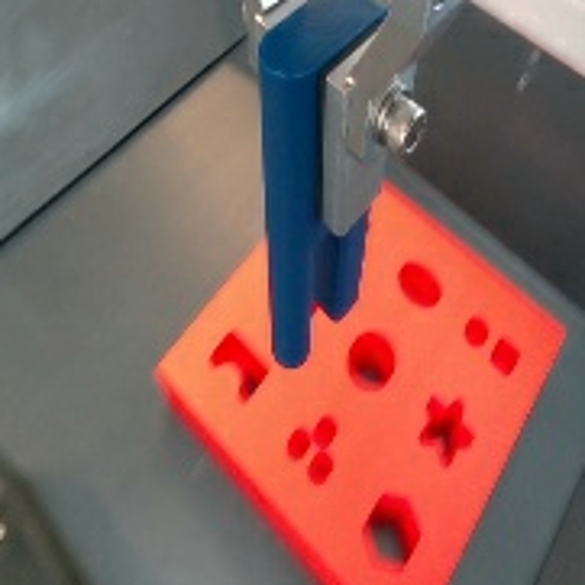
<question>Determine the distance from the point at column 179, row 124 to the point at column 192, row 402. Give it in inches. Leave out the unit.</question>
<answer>10.9</answer>
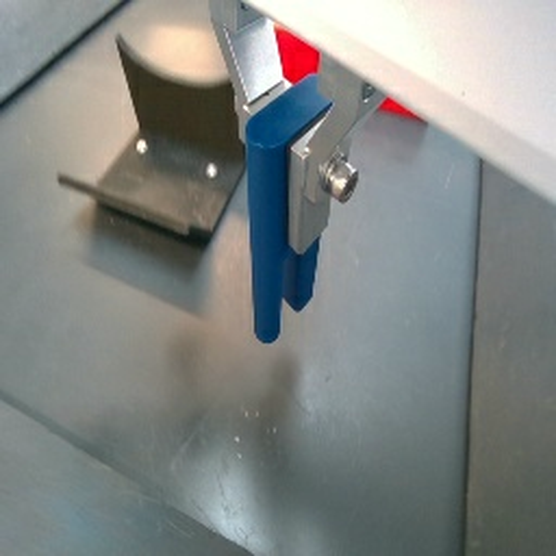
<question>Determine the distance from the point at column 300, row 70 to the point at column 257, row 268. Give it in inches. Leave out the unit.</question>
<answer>11.0</answer>
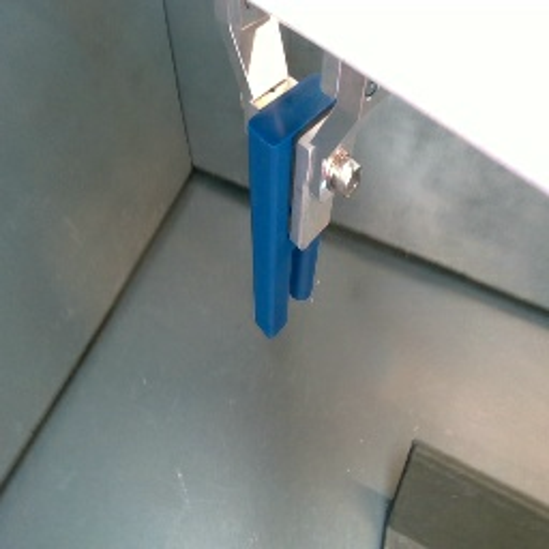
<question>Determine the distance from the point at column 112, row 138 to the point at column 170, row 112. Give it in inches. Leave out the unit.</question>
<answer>2.3</answer>
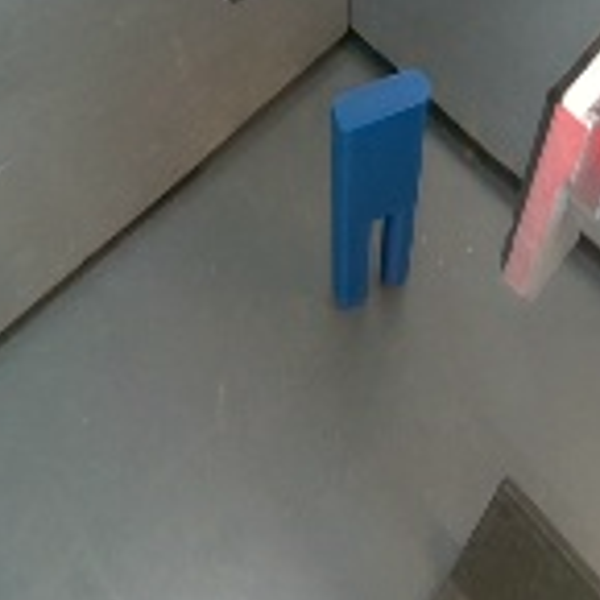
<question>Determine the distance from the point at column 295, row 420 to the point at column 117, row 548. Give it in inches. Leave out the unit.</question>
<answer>3.4</answer>
